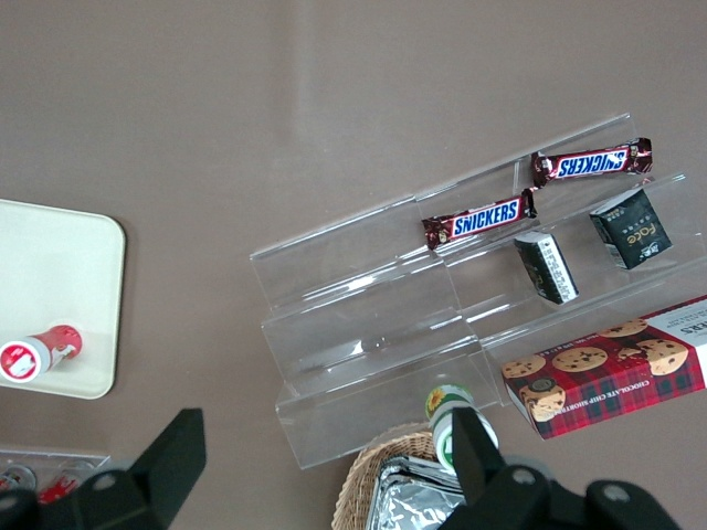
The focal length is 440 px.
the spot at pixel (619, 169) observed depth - 518 millimeters.
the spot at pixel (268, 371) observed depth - 603 millimeters.
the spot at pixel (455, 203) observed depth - 568 millimeters.
